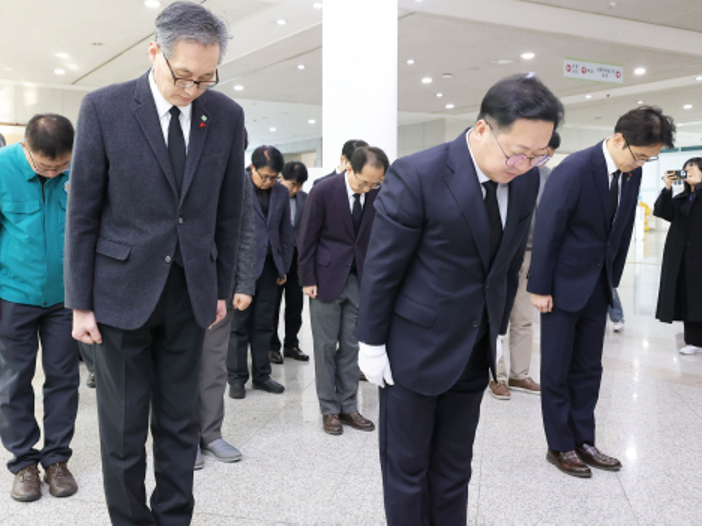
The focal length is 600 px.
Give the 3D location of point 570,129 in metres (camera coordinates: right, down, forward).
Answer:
(7.81, -4.75, 20.89)

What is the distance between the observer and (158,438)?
81.7 inches

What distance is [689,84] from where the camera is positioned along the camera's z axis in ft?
42.4

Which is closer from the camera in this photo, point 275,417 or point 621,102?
point 275,417

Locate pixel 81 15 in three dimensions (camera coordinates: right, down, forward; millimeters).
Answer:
(-3838, -3541, 8846)

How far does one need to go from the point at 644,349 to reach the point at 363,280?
4620mm

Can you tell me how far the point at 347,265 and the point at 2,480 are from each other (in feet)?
6.41

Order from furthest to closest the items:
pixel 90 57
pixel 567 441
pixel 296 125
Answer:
pixel 296 125
pixel 90 57
pixel 567 441

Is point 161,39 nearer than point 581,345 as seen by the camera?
Yes

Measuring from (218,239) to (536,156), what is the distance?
43.1 inches

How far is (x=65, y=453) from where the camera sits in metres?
2.81

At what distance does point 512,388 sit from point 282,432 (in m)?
1.79

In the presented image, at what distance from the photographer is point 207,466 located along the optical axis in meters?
3.02

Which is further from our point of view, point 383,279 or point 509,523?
point 509,523

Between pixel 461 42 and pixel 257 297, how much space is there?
23.2 ft

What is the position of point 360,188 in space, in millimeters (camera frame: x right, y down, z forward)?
(57, -418, 3349)

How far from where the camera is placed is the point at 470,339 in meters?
1.78

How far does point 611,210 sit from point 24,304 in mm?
2674

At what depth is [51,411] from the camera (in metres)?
2.79

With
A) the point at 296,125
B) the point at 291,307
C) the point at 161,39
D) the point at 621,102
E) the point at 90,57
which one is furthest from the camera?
the point at 296,125

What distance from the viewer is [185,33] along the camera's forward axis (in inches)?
65.5

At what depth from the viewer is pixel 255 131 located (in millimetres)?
20998

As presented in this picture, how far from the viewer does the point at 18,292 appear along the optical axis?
2.70 meters
